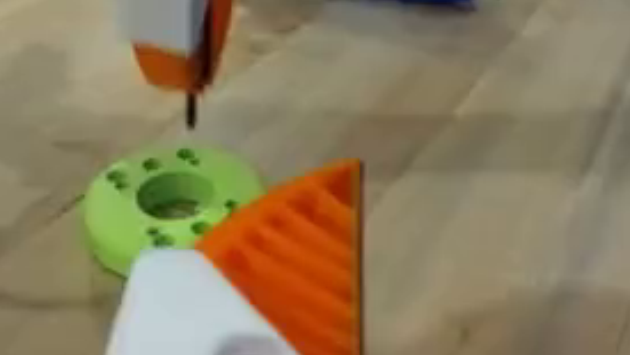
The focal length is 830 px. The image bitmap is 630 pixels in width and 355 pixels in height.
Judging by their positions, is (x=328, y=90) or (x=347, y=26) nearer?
(x=328, y=90)

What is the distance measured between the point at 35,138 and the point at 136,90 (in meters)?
0.072

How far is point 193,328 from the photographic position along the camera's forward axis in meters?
0.138

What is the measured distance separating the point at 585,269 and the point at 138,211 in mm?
220

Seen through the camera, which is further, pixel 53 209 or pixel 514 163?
pixel 514 163

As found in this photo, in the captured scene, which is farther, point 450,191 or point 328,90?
point 328,90

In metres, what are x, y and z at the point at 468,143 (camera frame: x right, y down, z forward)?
(0.092, -0.021, 0.493)

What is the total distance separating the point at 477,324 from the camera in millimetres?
379

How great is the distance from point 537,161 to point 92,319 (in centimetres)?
26.0

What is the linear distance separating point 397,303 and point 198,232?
0.330 ft

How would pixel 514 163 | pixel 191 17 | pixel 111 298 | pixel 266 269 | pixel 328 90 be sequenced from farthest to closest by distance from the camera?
pixel 328 90 → pixel 514 163 → pixel 111 298 → pixel 191 17 → pixel 266 269

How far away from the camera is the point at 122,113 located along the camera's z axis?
0.507m

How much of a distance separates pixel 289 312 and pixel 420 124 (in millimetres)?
369

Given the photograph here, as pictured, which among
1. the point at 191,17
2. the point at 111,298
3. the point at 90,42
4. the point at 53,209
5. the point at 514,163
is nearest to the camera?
the point at 191,17

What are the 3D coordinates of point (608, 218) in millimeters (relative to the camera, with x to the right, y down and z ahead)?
(157, 22, 440)

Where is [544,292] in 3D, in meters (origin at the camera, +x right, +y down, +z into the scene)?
(0.110, 0.055, 0.396)

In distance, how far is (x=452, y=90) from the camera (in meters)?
0.539

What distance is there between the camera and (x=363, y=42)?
586 millimetres

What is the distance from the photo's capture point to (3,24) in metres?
0.592

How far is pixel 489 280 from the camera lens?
402mm

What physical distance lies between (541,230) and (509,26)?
0.230 m

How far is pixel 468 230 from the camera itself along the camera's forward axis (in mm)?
431

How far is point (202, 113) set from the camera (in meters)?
0.509
